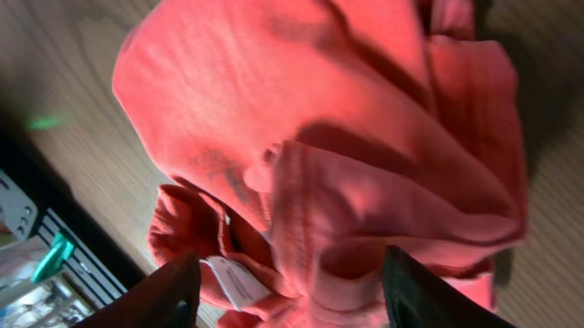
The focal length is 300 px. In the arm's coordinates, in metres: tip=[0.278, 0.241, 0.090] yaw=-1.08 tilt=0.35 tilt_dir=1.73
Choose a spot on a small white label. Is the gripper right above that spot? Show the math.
Small white label: at (244, 290)
Going straight down, the gripper lands at: (300, 250)
Offset right in the picture ≈ -0.037 m
Offset up in the picture ≈ -0.048 m
Picture right, in the arm's axes = (cos(yaw), sin(yaw)) = (cos(-1.08), sin(-1.08)) = (0.471, -0.882)
Picture up, in the arm's axes = (-sin(yaw), cos(yaw)) = (0.882, 0.471)
Move = offset right * picture right + offset up * picture up = -0.037 * (0.471, -0.882) + (-0.048) * (0.882, 0.471) = (-0.060, 0.010) m
New position = tip + move = (0.278, 0.241) + (-0.060, 0.010) = (0.218, 0.251) m
Distance to move = sqrt((-0.060)^2 + 0.010^2) = 0.061 m
Lined up (within 0.02 m)? 0.061 >= 0.02, so no
